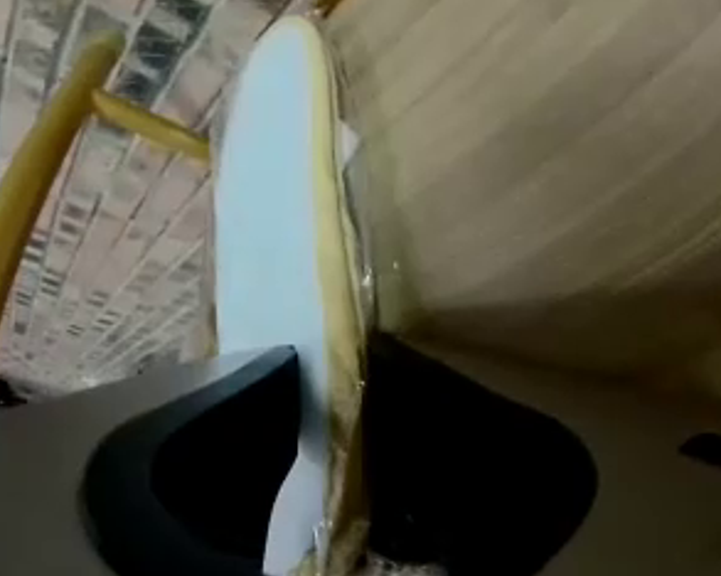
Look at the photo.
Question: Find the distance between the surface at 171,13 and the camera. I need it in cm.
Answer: 25.2

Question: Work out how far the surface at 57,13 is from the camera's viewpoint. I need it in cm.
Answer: 22.0

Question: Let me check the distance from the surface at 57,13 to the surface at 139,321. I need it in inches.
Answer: 35.5

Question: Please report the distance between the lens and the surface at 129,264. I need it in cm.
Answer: 67.9

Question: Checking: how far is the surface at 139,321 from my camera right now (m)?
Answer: 0.980

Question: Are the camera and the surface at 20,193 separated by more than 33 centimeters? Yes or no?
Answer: no

